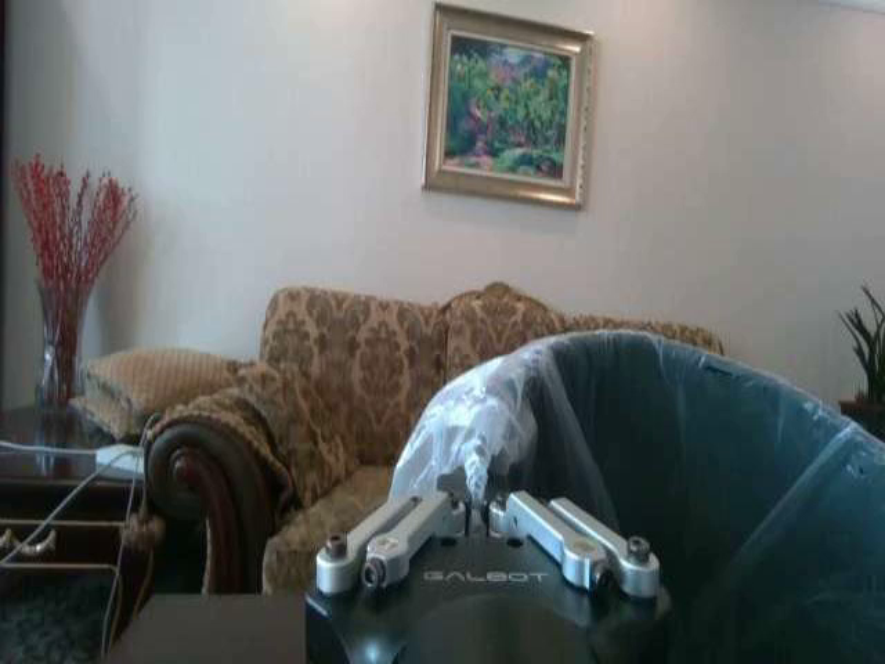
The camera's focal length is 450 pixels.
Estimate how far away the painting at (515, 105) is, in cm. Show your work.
Physical size ≈ 79.9 cm
Opposite edges: (429, 100), (588, 111)
Size in pixels = √((588 − 429)² + (111 − 100)²) = 159 px
Depth = focal length × physical size / size in pixels = 450 × 79.9 / 159 = 226.1 cm
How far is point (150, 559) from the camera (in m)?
1.24
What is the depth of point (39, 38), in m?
1.98
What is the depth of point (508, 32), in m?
2.19
